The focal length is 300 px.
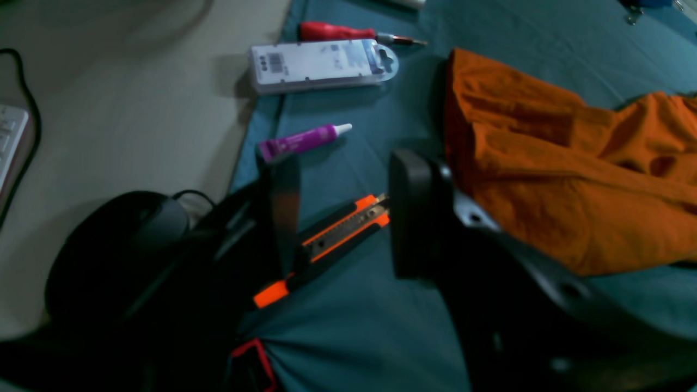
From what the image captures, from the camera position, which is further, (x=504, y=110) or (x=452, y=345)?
(x=504, y=110)

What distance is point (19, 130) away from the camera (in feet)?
0.741

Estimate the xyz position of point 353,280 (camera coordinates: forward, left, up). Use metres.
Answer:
(0.242, 0.001, -0.066)

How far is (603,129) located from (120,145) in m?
0.449

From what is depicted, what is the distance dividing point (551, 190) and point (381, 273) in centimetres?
16.5

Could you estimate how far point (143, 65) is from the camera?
27.5 cm

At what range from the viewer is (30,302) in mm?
205

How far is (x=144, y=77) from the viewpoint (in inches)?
10.70

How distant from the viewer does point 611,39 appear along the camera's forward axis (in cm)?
38.5

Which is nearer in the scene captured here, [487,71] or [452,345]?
[452,345]

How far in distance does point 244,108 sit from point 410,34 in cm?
20.5

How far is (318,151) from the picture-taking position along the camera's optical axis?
27.5 cm

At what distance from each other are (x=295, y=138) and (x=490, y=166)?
6.83 inches

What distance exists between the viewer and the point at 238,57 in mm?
293

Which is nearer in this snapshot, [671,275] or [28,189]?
[28,189]

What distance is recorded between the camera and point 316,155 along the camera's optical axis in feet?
0.895

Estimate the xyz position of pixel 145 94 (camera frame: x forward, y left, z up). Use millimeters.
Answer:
(267, 190, 96)

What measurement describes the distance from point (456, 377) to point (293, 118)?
0.261m

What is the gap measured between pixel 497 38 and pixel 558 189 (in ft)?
0.685

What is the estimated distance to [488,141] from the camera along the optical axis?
27.4 cm

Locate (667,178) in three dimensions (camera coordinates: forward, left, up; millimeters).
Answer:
(295, -319, 21)
